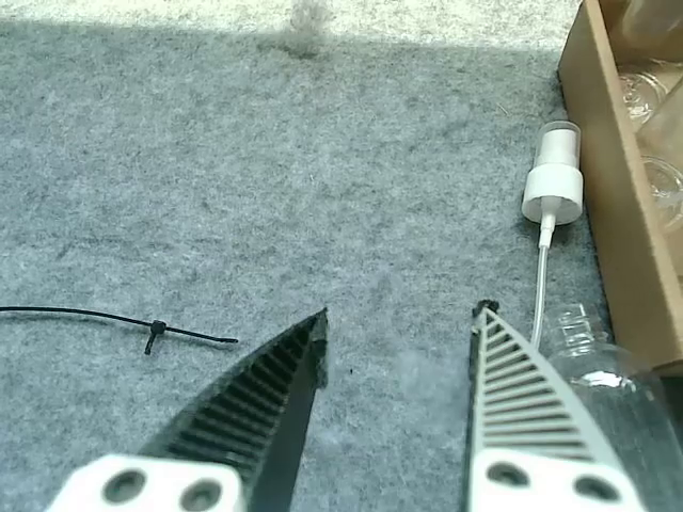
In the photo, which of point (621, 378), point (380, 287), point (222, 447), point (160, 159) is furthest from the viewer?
point (160, 159)

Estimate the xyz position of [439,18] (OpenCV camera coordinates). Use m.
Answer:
(0.052, -0.125, 0.254)

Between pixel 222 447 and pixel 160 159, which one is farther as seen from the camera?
pixel 160 159

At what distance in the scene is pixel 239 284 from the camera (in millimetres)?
208

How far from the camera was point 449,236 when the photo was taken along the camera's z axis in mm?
209

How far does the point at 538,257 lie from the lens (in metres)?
0.20

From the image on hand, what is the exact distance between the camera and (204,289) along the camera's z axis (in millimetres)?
208

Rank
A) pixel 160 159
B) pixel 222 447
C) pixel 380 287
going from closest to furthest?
pixel 222 447
pixel 380 287
pixel 160 159

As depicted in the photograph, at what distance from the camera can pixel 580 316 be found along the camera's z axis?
0.631 feet

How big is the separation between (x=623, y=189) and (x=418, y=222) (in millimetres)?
78

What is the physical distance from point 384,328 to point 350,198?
0.201ft

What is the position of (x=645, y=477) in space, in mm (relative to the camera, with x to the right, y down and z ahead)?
(108, 79, 170)

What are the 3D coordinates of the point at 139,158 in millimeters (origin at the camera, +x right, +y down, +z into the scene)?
(-98, -48, 236)

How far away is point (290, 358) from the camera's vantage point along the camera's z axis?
0.379ft

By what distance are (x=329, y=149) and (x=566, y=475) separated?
182 millimetres

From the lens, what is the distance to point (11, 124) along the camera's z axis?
0.25 m

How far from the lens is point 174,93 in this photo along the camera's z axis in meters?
0.25

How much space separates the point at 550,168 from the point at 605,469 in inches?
5.83

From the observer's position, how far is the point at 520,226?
0.21 meters

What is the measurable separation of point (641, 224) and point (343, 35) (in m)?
0.17

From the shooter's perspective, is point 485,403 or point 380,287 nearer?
point 485,403

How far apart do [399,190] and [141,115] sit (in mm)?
137
